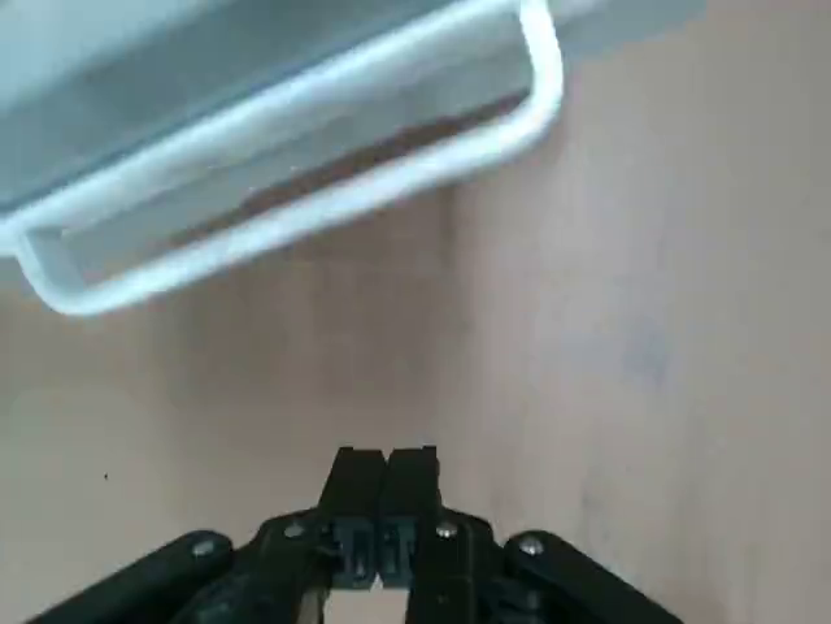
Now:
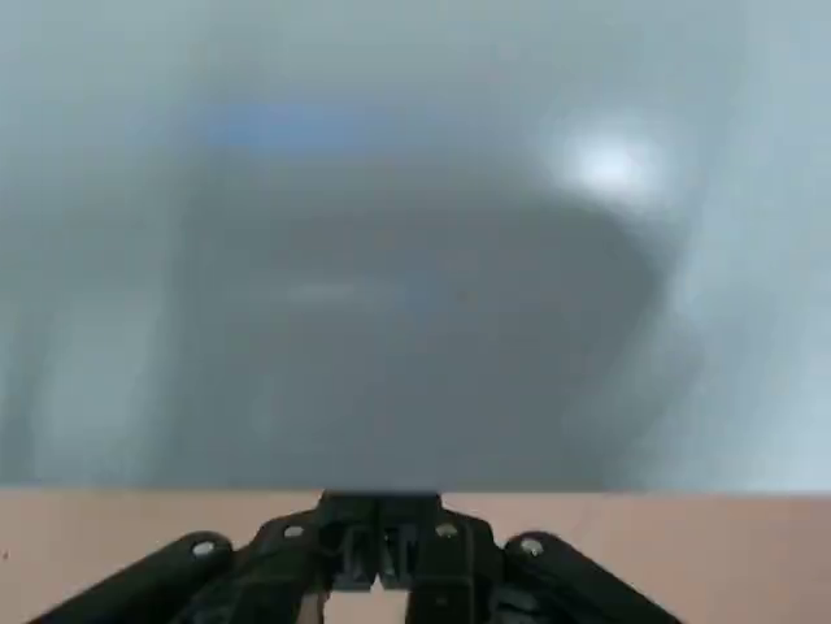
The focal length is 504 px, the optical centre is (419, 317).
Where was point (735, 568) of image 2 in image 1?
out of view
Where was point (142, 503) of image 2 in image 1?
[207, 386]
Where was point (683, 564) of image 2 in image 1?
[802, 263]
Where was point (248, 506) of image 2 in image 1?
[307, 353]
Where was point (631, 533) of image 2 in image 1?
[727, 246]
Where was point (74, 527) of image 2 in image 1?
[155, 431]
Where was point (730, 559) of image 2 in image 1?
out of view
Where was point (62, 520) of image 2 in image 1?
[143, 427]
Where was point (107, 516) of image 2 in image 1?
[180, 410]
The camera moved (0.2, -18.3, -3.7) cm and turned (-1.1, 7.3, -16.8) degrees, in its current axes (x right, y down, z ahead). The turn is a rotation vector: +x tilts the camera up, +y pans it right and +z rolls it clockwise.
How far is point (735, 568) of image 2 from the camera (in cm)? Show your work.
Match in image 1: out of view, so can't triangulate
Depth ≈ 42.0 cm
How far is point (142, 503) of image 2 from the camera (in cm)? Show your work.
Match in image 1: (207, 386)
Lens distortion: small
Corrected for the turn = (207, 386) rotated by (1.1, -7.3, 16.8) degrees = (117, 302)
Parallax in y = 302 − 503 = -201 px
Pixels from centre = 302 − 317 = -15 px
Depth = (focal length × move down − pixels from centre × move ahead) ÷ parallax = (504 × (-18.3) − (-15) × (-3.7)) ÷ (-201) = (-9223.2 − 55.5) ÷ (-201) = -9278.7 ÷ (-201) = 46.2 cm
